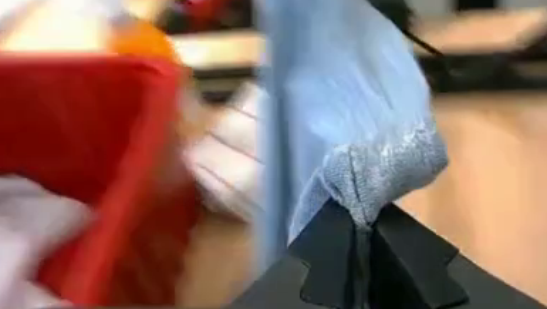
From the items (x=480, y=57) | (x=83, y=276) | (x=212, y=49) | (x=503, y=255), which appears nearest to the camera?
(x=83, y=276)

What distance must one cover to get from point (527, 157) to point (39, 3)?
1010mm

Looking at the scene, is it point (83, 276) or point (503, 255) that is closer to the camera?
point (83, 276)

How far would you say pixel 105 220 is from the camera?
0.331m

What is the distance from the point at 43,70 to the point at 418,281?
0.475m

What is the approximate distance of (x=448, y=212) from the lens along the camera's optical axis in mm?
481

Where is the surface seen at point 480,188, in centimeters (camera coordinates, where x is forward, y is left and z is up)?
(48.8, -22.8, -3.8)

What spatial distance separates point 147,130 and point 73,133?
0.173 m

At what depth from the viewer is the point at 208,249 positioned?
533 millimetres

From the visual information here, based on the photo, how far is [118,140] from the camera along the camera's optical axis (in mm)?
519

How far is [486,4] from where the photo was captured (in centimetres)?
100.1

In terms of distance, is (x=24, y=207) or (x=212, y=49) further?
(x=212, y=49)

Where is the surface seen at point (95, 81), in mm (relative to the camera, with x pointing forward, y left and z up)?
(464, 172, 72)

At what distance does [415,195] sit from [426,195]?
0.49 inches

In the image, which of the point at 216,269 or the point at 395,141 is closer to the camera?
the point at 395,141

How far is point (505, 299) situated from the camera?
0.058 m

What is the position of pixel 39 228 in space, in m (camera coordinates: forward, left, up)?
(0.547, 0.263, -0.083)

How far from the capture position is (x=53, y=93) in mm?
480

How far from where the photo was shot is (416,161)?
0.330ft

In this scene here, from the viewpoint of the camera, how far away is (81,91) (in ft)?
1.557

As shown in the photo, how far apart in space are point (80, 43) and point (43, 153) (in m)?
0.383

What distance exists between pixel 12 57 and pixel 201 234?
0.267 m

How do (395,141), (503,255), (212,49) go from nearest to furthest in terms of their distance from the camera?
(395,141) → (503,255) → (212,49)
